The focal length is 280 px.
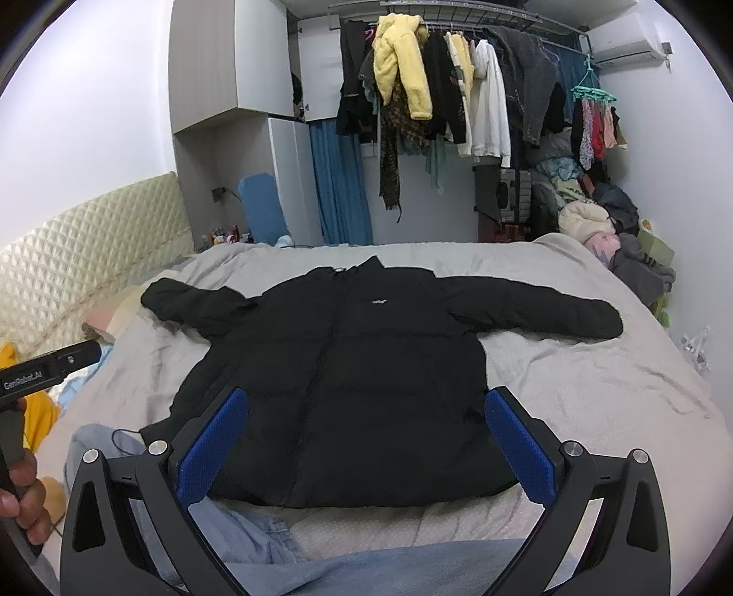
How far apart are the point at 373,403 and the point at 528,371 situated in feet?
0.986

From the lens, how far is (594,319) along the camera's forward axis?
1.597 feet

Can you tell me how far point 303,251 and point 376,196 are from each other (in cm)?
146.1

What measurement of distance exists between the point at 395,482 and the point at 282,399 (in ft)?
0.693

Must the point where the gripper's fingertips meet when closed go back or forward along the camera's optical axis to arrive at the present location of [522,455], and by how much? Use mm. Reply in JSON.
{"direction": "back", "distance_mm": 56}

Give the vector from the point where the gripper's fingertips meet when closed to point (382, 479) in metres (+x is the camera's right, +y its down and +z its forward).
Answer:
(0.020, 0.149, 0.133)

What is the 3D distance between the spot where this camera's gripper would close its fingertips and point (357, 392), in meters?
0.284

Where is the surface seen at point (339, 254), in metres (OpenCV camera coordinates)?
(-0.095, -0.207, 1.096)

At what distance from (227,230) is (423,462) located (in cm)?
189.2

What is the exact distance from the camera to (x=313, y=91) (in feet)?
5.807

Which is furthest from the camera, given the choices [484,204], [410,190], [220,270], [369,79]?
[410,190]

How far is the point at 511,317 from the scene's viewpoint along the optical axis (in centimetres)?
53.5

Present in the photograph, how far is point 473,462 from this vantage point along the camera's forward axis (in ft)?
0.859

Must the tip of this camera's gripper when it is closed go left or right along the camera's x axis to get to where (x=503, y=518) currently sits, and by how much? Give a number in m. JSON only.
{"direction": "right", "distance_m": 0.169}

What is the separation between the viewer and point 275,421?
35.9 cm

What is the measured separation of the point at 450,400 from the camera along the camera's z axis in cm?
38.9

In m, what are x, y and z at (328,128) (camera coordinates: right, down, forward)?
(-0.293, -1.489, 2.004)

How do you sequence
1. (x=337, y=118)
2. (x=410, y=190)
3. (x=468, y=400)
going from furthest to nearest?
(x=410, y=190)
(x=337, y=118)
(x=468, y=400)

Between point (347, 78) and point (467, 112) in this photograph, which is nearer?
point (467, 112)

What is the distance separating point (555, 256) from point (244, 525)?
117.8 centimetres

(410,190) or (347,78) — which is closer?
(347,78)

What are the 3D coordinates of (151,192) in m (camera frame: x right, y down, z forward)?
(-1.046, -0.563, 1.013)

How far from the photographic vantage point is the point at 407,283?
70.5 cm

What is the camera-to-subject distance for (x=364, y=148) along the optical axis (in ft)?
7.000

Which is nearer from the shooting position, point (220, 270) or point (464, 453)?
point (464, 453)

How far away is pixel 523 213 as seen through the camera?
1.721 metres

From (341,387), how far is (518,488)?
29.7 cm
